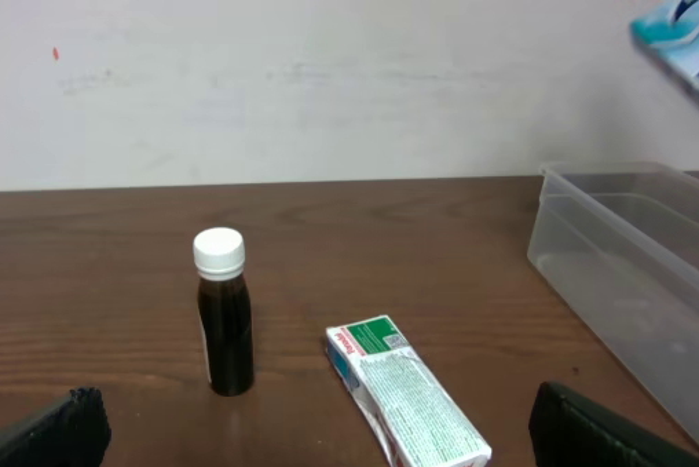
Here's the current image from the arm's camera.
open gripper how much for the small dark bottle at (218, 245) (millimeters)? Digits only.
30

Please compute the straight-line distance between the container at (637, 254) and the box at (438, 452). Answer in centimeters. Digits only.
20.4

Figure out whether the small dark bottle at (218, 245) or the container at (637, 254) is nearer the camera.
small dark bottle

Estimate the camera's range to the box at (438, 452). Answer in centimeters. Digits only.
24.0

